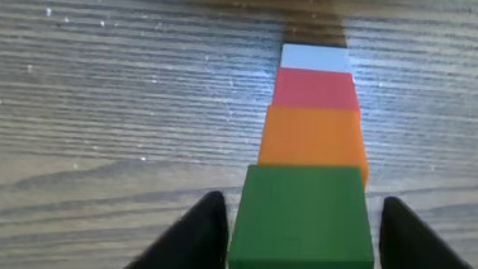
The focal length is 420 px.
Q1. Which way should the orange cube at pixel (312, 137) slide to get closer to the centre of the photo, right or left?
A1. left

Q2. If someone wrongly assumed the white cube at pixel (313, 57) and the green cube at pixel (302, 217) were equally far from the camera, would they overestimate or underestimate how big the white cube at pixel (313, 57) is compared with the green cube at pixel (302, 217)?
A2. underestimate

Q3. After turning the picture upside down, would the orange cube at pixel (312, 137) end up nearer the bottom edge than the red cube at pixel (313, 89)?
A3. no

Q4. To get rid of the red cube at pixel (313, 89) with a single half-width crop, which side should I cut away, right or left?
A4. right

